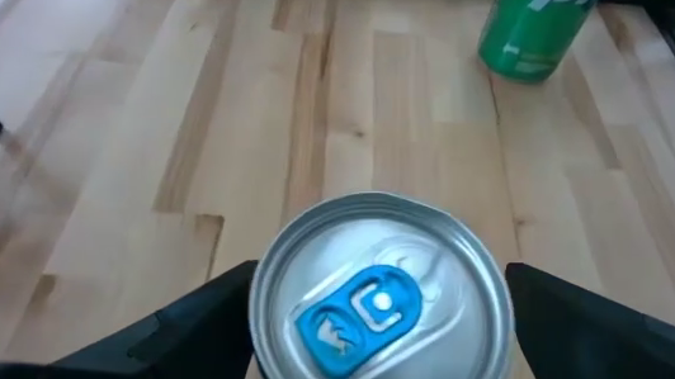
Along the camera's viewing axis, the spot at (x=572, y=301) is 8 centimeters out.
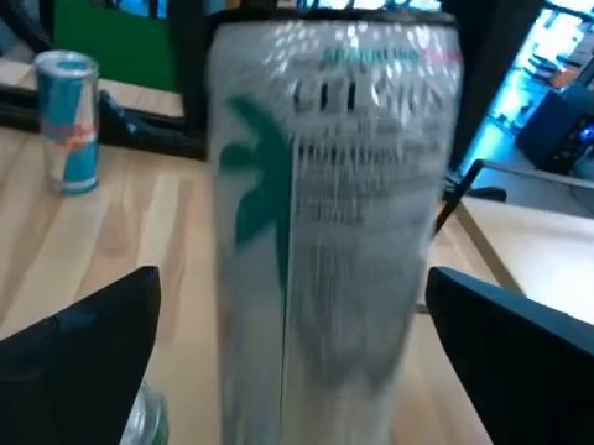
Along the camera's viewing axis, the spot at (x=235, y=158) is 7 centimeters out.
